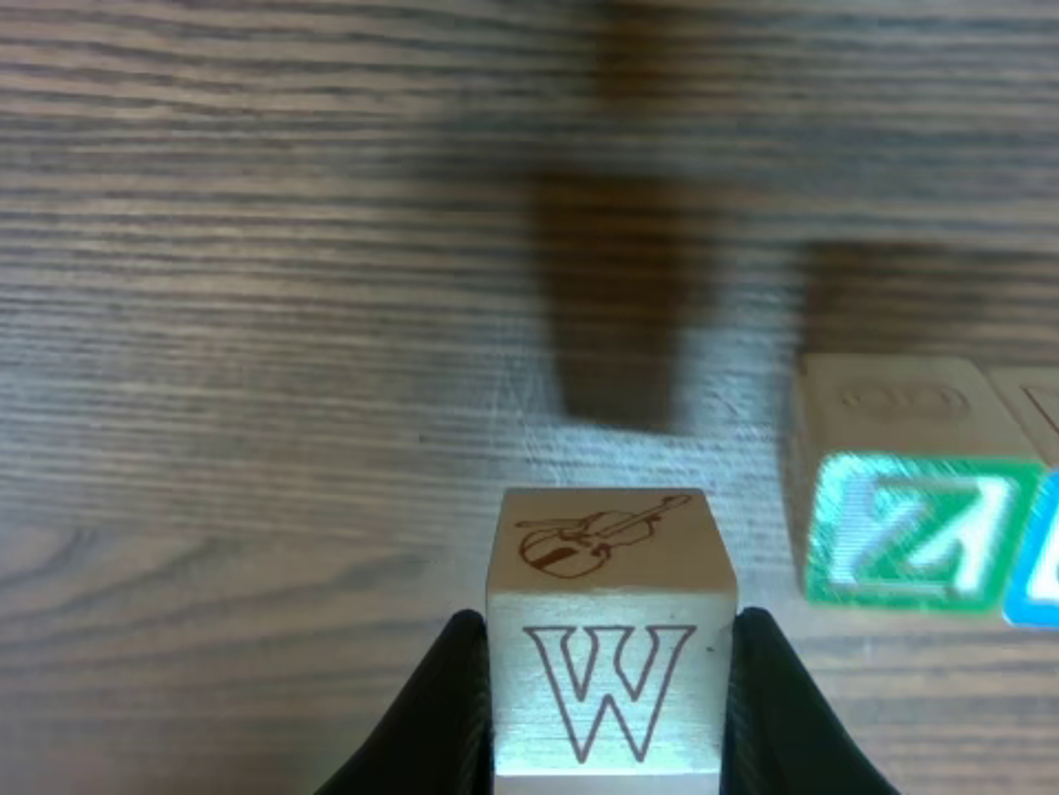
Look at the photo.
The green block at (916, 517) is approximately 2.9 centimeters in width.
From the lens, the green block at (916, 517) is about 10.3 centimeters away.
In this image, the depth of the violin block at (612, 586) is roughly 8.5 centimeters.
